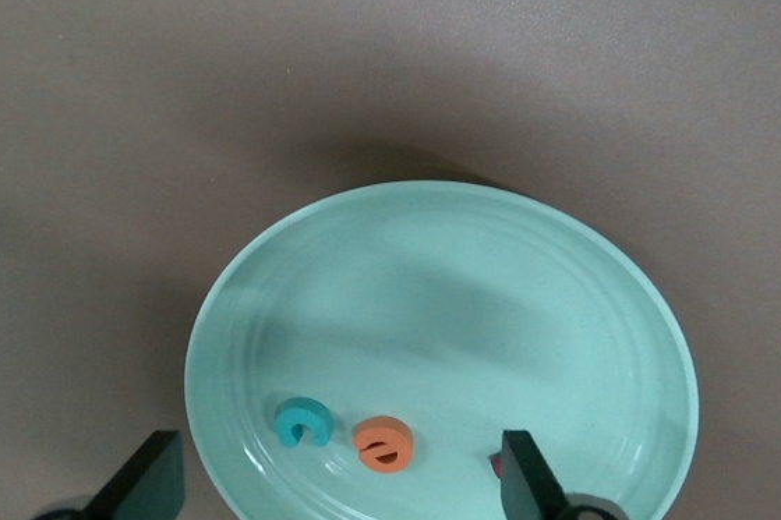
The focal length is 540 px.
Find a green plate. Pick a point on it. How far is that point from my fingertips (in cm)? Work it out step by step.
Where the fingertips would meet: at (344, 441), depth ~ 16.4 cm
Green plate: at (455, 308), depth ~ 21.8 cm
Forward = object depth - fingertip depth = 21.8 - 16.4 = 5.4 cm
Right of the fingertips ~ 4.1 cm
Down from the fingertips ~ -3.4 cm
Distance = sqrt(forward**2 + right**2 + down**2) = sqrt(5.4**2 + 4.1**2 + (-3.4)**2) = 7.6 cm
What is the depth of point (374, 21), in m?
0.190
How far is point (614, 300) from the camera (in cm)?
20.3
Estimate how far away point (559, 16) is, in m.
0.182
